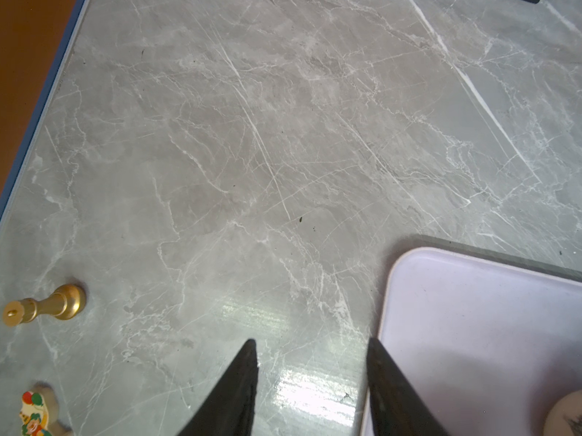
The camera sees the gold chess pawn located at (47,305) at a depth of 8 inches.
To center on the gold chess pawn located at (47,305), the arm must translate left.
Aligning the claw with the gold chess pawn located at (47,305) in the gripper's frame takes 9 inches left and 3 inches down.
